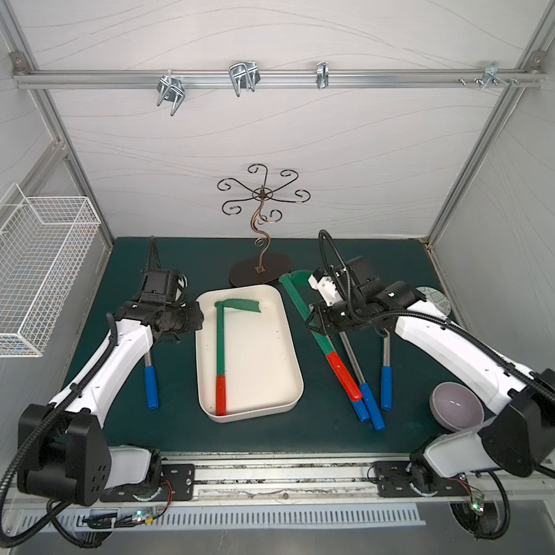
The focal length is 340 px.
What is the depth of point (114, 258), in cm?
121.3
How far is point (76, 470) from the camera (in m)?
0.410
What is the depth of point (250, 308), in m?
1.043
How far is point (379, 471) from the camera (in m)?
0.764
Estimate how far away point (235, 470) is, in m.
0.776
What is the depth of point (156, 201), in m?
1.137
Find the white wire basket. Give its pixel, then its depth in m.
(36, 248), 0.777 m
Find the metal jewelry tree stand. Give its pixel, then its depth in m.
(261, 193), 0.909 m
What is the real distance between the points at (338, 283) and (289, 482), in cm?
47.5
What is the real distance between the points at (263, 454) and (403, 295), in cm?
51.8
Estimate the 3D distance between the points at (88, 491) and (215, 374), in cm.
49.8
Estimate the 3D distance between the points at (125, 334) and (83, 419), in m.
0.150
